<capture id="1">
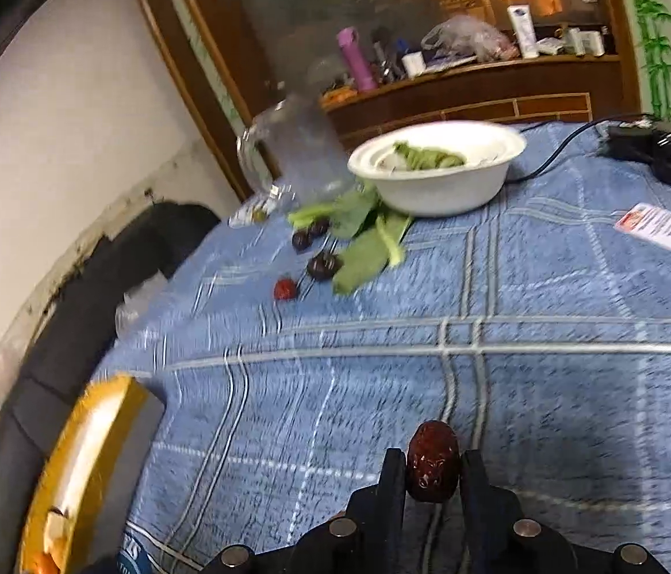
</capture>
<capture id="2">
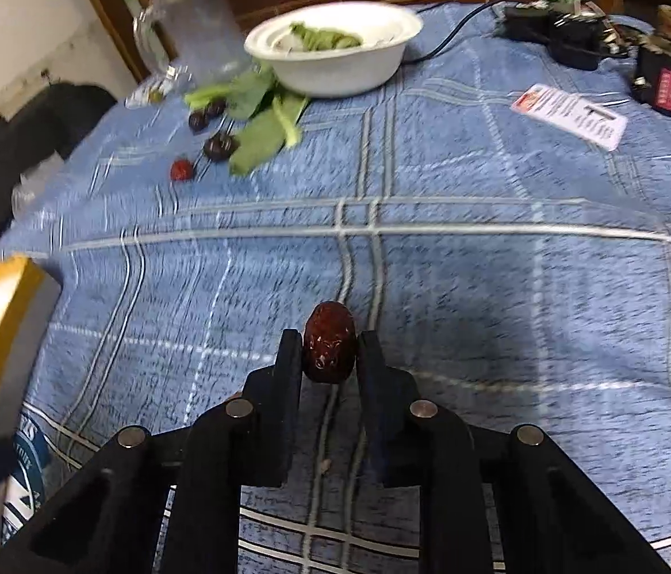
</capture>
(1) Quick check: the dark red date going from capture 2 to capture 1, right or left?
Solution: right
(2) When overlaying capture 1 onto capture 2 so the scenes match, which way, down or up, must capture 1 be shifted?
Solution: up
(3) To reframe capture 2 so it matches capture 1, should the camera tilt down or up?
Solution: up
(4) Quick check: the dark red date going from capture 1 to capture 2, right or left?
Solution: left
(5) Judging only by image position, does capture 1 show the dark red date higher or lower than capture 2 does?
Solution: lower
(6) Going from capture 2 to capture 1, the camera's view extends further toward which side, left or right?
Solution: left
